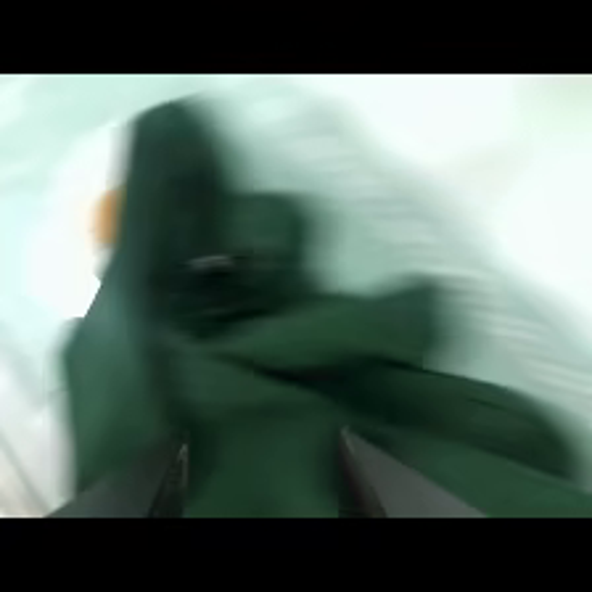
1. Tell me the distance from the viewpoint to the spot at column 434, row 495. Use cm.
14.4 cm.
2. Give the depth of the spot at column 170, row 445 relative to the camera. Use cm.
17.5 cm.
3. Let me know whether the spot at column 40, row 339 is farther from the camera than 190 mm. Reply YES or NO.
YES.
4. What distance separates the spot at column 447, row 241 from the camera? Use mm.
287 mm.
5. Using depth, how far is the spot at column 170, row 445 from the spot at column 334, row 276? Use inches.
6.7 in.
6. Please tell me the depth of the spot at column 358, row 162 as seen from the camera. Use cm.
30.6 cm.
